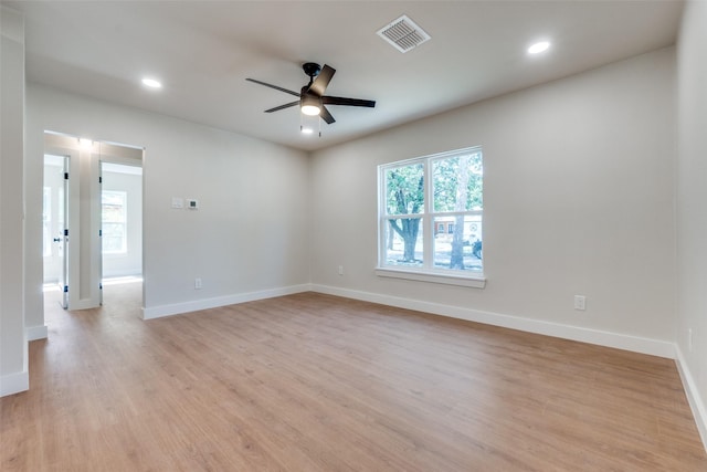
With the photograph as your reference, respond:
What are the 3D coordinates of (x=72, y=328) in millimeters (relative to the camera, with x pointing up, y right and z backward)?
(-1067, -3232, -3555)

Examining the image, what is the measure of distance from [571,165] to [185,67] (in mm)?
3800

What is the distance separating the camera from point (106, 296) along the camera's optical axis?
5395mm

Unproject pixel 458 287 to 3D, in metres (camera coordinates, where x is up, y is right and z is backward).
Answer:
(-0.64, 1.30, -3.82)

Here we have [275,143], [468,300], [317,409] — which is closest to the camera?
[317,409]

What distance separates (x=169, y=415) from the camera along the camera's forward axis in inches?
72.2

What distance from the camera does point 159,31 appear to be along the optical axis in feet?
7.76

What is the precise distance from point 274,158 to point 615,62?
14.6 feet

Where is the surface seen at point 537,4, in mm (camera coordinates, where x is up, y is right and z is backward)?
(1562, 1244, -2092)

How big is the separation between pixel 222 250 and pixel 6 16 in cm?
306

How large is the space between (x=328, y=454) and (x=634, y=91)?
3.69 m

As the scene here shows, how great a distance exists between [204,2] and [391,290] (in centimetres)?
377

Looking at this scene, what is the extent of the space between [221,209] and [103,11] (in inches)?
106

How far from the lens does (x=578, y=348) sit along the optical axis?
9.12 ft

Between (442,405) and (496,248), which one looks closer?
(442,405)

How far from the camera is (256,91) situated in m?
3.31

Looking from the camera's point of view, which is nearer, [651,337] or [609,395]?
[609,395]

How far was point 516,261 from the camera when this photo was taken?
3.38 meters

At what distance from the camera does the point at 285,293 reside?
211 inches

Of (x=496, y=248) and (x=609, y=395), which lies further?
(x=496, y=248)

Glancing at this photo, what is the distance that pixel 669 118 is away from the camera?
258cm

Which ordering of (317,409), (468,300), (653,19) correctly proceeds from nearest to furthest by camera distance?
(317,409), (653,19), (468,300)

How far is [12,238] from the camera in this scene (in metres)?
2.07
